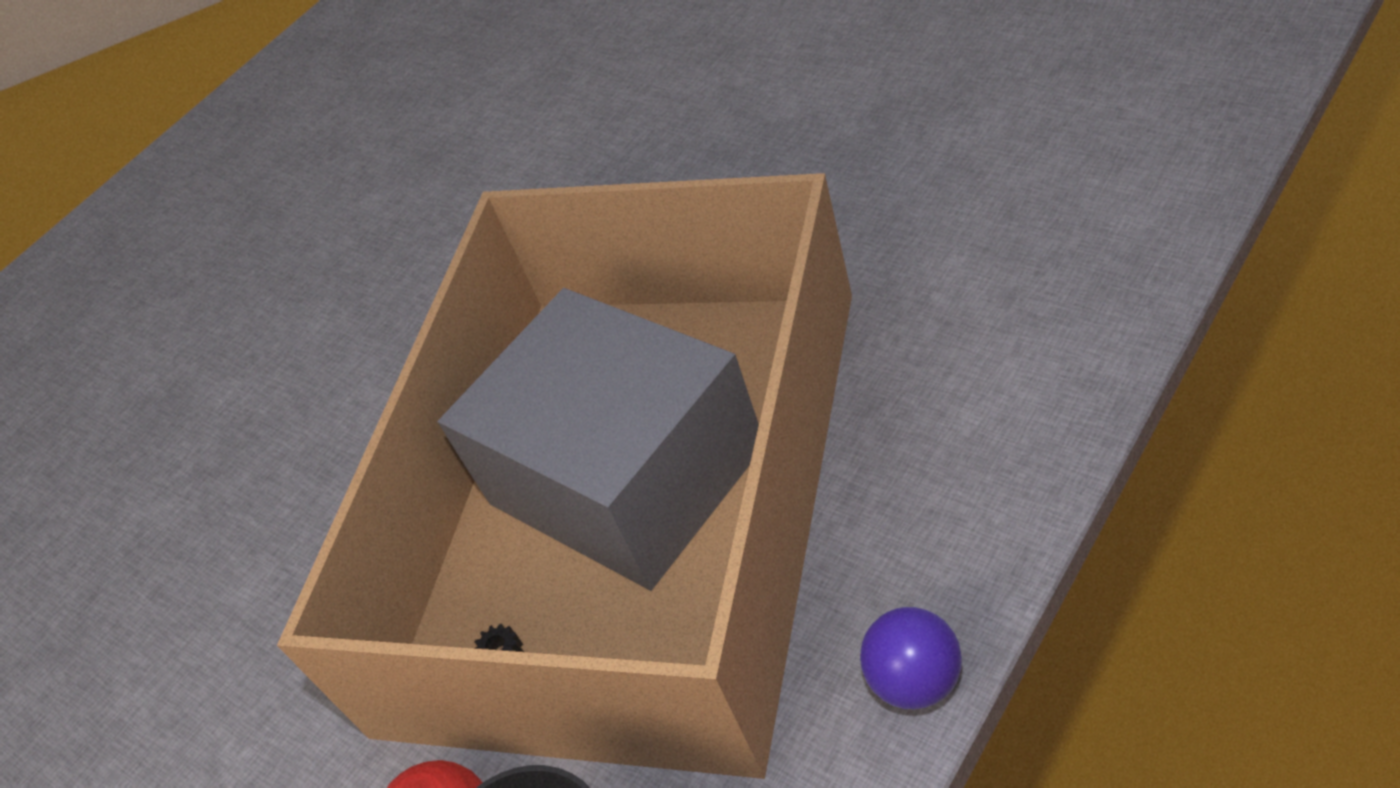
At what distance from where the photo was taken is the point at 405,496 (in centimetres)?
83.2

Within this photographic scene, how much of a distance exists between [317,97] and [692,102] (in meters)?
0.430

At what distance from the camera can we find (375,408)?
1000mm

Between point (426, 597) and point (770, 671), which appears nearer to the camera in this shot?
point (770, 671)

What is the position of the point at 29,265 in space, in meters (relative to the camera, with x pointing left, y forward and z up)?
(0.663, 1.256, 0.127)

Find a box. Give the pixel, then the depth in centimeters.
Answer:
[607,433], 78.7 centimeters

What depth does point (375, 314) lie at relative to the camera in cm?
107.5

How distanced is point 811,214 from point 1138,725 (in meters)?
0.999

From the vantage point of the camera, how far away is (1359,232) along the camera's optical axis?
1966 mm

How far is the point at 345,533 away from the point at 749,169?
19.18 inches

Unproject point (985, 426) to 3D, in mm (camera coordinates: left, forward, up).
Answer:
(-190, 844, -22)

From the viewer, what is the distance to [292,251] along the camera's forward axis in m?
1.163

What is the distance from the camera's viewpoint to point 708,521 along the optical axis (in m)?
0.846

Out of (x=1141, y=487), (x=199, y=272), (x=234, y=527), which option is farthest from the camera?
(x=1141, y=487)

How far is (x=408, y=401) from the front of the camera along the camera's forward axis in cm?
83.5

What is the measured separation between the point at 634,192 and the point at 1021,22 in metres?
0.432

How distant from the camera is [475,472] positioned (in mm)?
865
